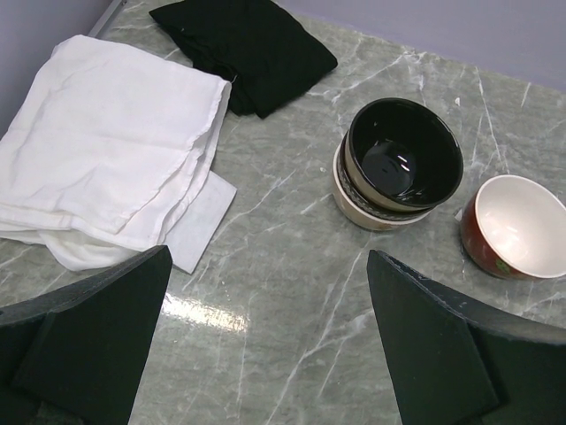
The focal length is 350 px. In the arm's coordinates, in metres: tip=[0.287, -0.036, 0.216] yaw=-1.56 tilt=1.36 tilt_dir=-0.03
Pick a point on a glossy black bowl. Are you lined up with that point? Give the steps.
Glossy black bowl: pixel (403, 163)
Where the gripper would land, going straight down: (238, 329)
Gap right in the picture ~ 0.154 m
Gap up in the picture ~ 0.158 m
Picture right, in the arm's axes = (cos(yaw), sin(yaw)) = (cos(-1.56), sin(-1.56)) = (0.011, -1.000)
Picture up, in the arm's axes = (-sin(yaw), cos(yaw)) = (1.000, 0.011)
Move = gap right * picture right + gap up * picture up = 0.154 * (0.011, -1.000) + 0.158 * (1.000, 0.011) = (0.160, -0.152) m
Target = tip + move = (0.287, -0.036) + (0.160, -0.152) = (0.447, -0.188) m
Distance to move = sqrt(0.160**2 + (-0.152)**2) = 0.221 m
Lined up (within 0.02 m)? 0.221 >= 0.02, so no
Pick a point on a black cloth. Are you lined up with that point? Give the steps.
Black cloth: pixel (246, 42)
Where the gripper would land, going straight down: (238, 329)
Gap right in the picture ~ -0.016 m (as if seen from straight overhead; perspective puts the point's pixel right of the landing spot)
Gap up in the picture ~ 0.360 m
Picture right, in the arm's axes = (cos(yaw), sin(yaw)) = (cos(-1.56), sin(-1.56)) = (0.011, -1.000)
Picture up, in the arm's axes = (-sin(yaw), cos(yaw)) = (1.000, 0.011)
Move = gap right * picture right + gap up * picture up = -0.016 * (0.011, -1.000) + 0.360 * (1.000, 0.011) = (0.360, 0.020) m
Target = tip + move = (0.287, -0.036) + (0.360, 0.020) = (0.647, -0.016) m
Distance to move = sqrt(0.360**2 + 0.020**2) = 0.361 m
Lined up (within 0.02 m)? 0.361 >= 0.02, so no
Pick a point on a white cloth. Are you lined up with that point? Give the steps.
White cloth: pixel (109, 143)
Where the gripper would land, going straight down: (238, 329)
Gap right in the picture ~ -0.148 m
Gap up in the picture ~ 0.176 m
Picture right, in the arm's axes = (cos(yaw), sin(yaw)) = (cos(-1.56), sin(-1.56)) = (0.011, -1.000)
Picture up, in the arm's axes = (-sin(yaw), cos(yaw)) = (1.000, 0.011)
Move = gap right * picture right + gap up * picture up = -0.148 * (0.011, -1.000) + 0.176 * (1.000, 0.011) = (0.174, 0.150) m
Target = tip + move = (0.287, -0.036) + (0.174, 0.150) = (0.461, 0.114) m
Distance to move = sqrt(0.174**2 + 0.150**2) = 0.230 m
Lined up (within 0.02 m)? 0.230 >= 0.02, so no
